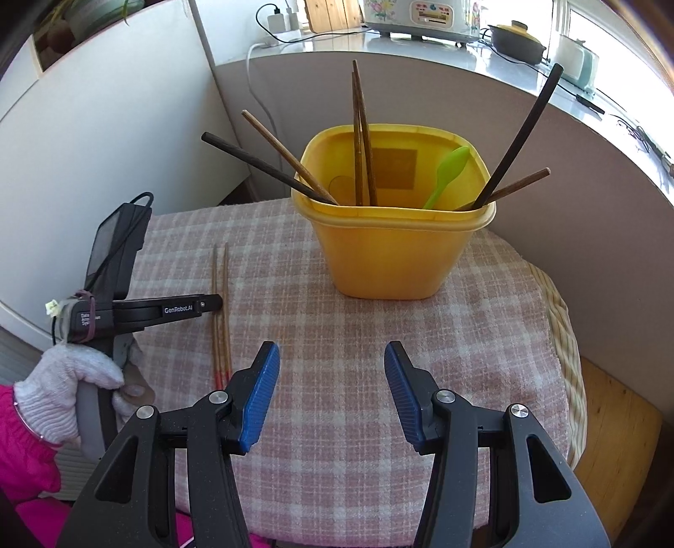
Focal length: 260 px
- Straight-line distance, the spot at x=350, y=423 to the yellow tub @ x=387, y=248? Answer in centimetres.
- Approximately 15.5 centimetres.
- How far into the scene is the spot at x=342, y=71, counting from the camera? Answer in centimetres.
- I'd say 27.5 centimetres.
- Which of the green spoon or the spot at x=179, y=267 is the shorter distance from the camera?
- The green spoon, I think.
- From where this photo was taken, how far away is the spot at x=410, y=101? Answer in centimetres.
- That's 26.5 centimetres.
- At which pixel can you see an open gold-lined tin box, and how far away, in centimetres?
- I can't spot any open gold-lined tin box.
